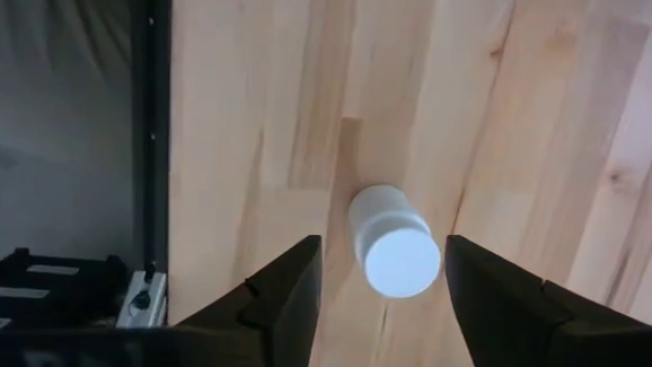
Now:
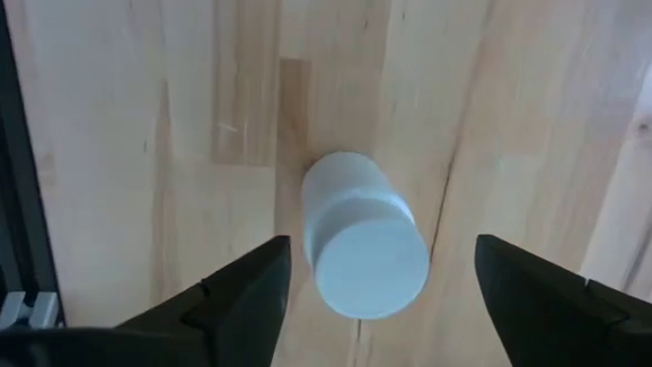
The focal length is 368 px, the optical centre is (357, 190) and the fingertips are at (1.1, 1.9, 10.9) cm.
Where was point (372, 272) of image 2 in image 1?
[403, 264]
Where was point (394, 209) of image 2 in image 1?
[419, 224]
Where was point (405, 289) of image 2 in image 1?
[423, 279]
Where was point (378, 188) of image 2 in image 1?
[405, 211]
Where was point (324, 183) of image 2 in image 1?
[365, 207]
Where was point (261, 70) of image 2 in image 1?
[328, 125]
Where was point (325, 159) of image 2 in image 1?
[368, 189]
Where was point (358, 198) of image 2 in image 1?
[390, 217]
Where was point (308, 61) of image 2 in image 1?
[361, 119]
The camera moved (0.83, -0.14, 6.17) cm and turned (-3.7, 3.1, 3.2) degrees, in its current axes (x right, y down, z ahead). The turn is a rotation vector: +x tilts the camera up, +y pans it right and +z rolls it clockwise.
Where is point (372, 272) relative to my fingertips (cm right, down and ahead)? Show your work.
In image 1: (403, 264)
Lens distortion: small
Without the rotation = (403, 264) rotated by (3.7, -3.1, -3.2) degrees = (386, 237)
Disparity in y = 237 − 272 = -35 px
Pixels from centre = 237 − 190 = 47 px
Depth = (focal length × move down − pixels from centre × move ahead) ÷ disparity = (368 × (-0.14) − 47 × 6.17) ÷ (-35) = (-51.52 − 289.99) ÷ (-35) = -341.51 ÷ (-35) = 9.8 cm
Right of the camera = (x − centre x) × depth ÷ focal length = (372 − 357) × 9.8 ÷ 368 = 0.4 cm
Down from the camera = (y − centre y) × depth ÷ focal length = (272 − 190) × 9.8 ÷ 368 = 2.2 cm
From the fingertips = (right, down, depth) − fingertips = (0.4, 2.2, 9.8) − (1.1, 1.9, 10.9) = (-0.7, 0.3, -1.1) cm
Would closing now pinch that exact spot? yes
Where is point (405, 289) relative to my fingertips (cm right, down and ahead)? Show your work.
In image 1: (423, 279)
Lens distortion: small
Without the rotation = (423, 279) rotated by (3.7, -3.1, -3.2) degrees = (406, 250)
Disparity in y = 250 − 289 = -39 px
Pixels from centre = 250 − 190 = 60 px
Depth = (focal length × move down − pixels from centre × move ahead) ÷ disparity = (368 × (-0.14) − 60 × 6.17) ÷ (-39) = (-51.52 − 370.2) ÷ (-39) = -421.72 ÷ (-39) = 10.8 cm
Right of the camera = (x − centre x) × depth ÷ focal length = (405 − 357) × 10.8 ÷ 368 = 1.4 cm
Down from the camera = (y − centre y) × depth ÷ focal length = (289 − 190) × 10.8 ÷ 368 = 2.9 cm
From the fingertips = (right, down, depth) − fingertips = (1.4, 2.9, 10.8) − (1.1, 1.9, 10.9) = (0.3, 1.0, -0.1) cm
Would closing now pinch that exact spot? yes
